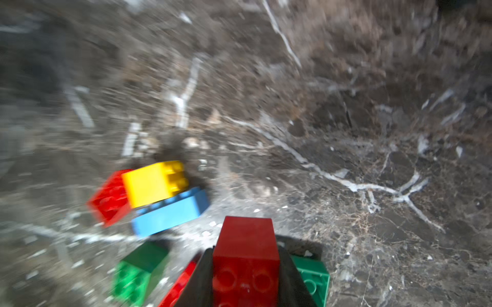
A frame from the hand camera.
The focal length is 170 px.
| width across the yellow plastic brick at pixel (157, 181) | 3.2 cm. |
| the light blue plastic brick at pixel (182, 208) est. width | 2.5 cm. |
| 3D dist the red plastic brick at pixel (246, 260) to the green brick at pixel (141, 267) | 14.0 cm. |
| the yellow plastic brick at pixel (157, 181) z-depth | 15.9 cm. |
